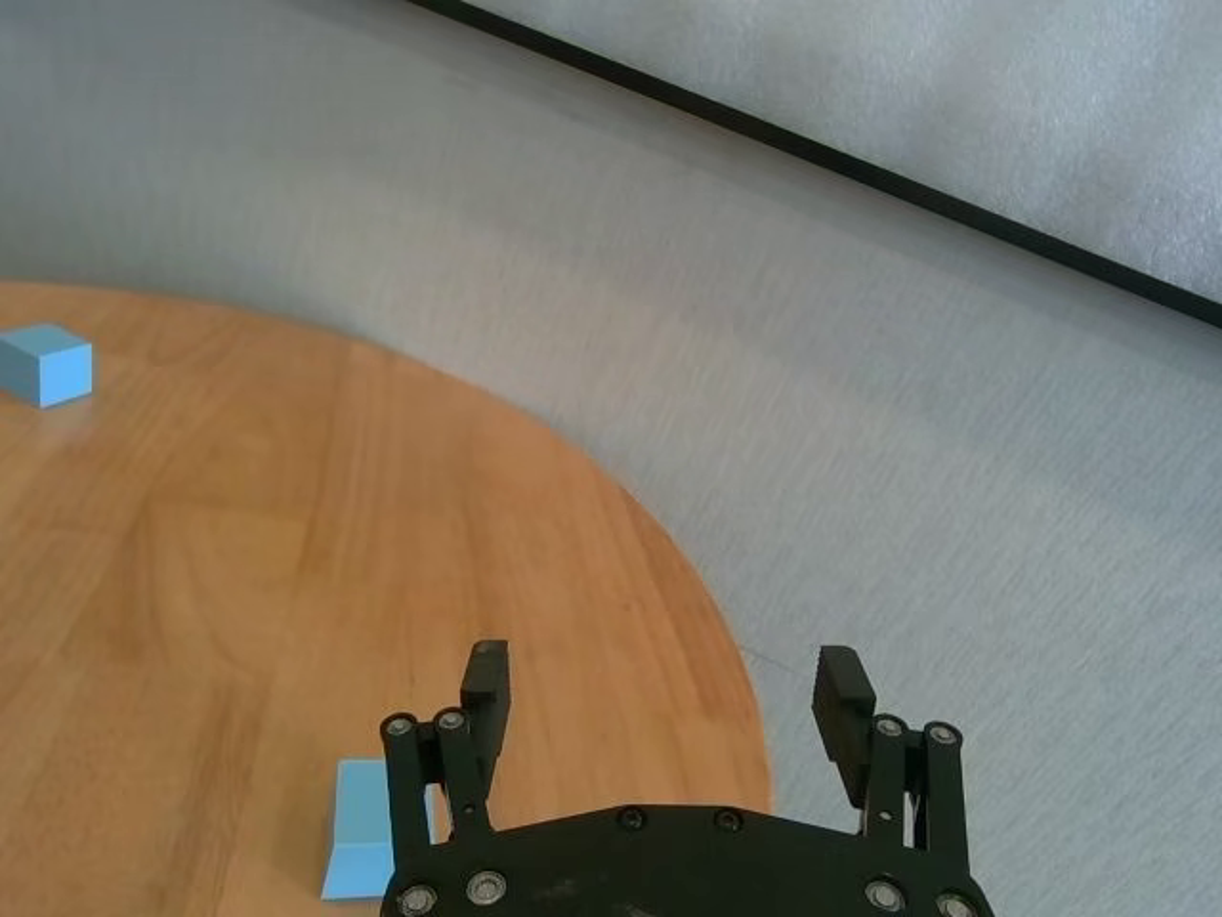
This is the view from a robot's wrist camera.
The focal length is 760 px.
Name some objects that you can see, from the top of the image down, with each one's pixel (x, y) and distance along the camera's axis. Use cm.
1. blue block: [42, 365]; 38.2 cm
2. blue block: [359, 866]; 23.0 cm

